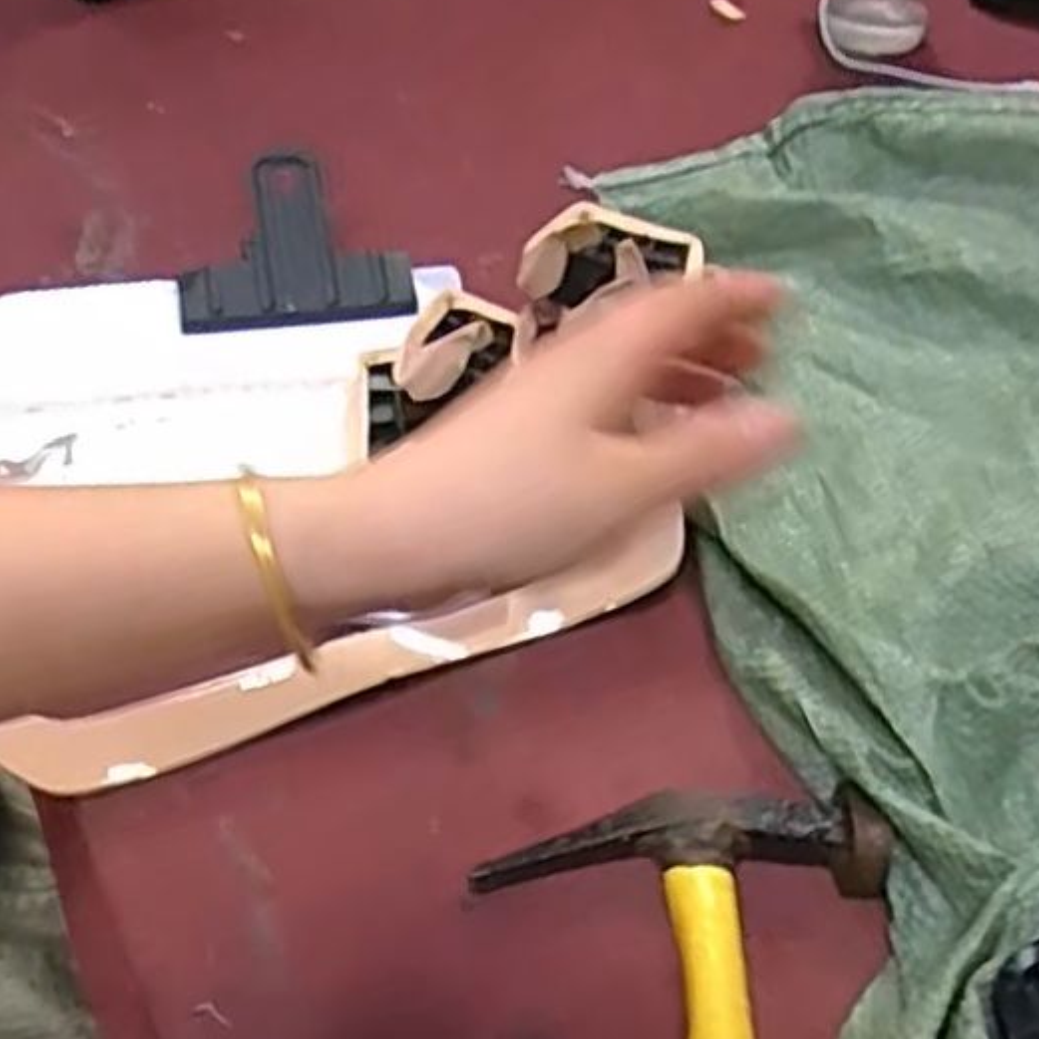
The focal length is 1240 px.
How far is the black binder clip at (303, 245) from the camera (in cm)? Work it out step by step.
Edges: (177, 283), (414, 283)
True size ≈ 12.0 cm
Size in the image = 414 - 177 = 237 px
Depth = focal length * true size / size in the image = 1240 * 12.0 / 237 = 62.8 cm
